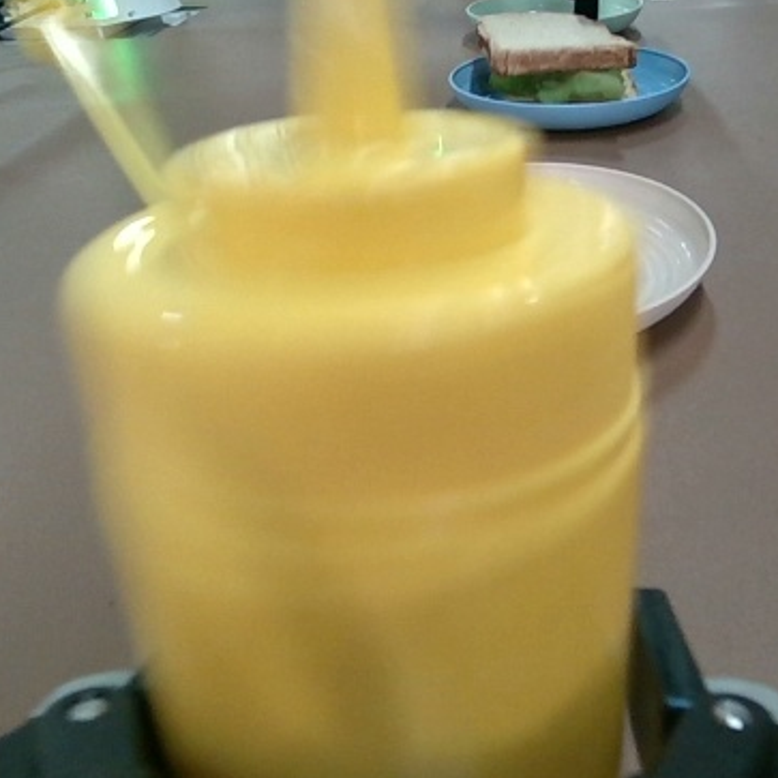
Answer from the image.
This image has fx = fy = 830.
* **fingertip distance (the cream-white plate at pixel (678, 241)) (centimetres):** 30.6
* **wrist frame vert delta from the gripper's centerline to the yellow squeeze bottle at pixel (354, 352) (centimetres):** up 6.5
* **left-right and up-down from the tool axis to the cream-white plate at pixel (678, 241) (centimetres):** right 10.8 and up 6.8
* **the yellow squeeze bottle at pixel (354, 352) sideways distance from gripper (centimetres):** left 0.5
